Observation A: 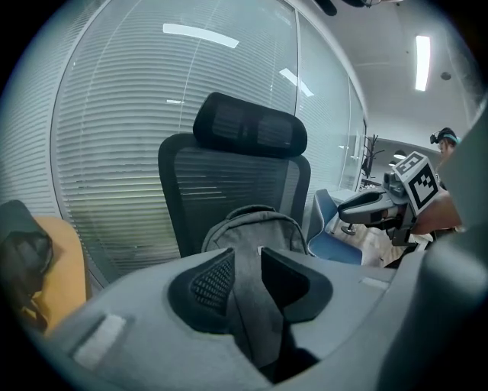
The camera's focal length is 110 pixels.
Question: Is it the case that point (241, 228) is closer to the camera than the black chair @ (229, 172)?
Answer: yes

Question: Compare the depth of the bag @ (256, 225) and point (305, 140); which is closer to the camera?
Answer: the bag @ (256, 225)

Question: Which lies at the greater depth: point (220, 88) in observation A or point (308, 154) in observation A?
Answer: point (308, 154) in observation A

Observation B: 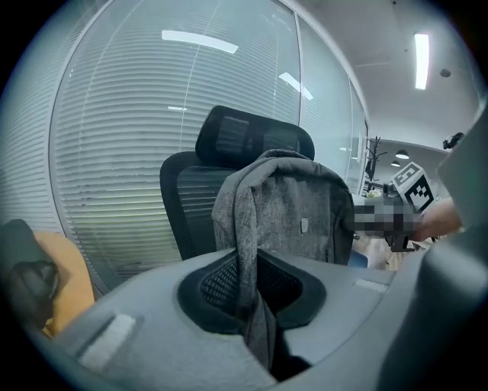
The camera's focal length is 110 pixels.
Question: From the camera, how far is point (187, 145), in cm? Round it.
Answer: 34 cm

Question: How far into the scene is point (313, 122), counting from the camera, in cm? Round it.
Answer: 57 cm

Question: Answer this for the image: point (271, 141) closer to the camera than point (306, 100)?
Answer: yes

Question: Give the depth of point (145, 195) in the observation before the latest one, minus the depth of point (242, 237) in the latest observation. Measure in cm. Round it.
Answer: 24 cm

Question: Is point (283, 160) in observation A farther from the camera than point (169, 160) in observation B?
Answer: yes

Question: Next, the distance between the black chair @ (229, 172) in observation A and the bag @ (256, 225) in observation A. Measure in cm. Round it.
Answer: 18 cm

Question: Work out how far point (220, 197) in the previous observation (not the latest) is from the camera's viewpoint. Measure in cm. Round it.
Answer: 35 cm

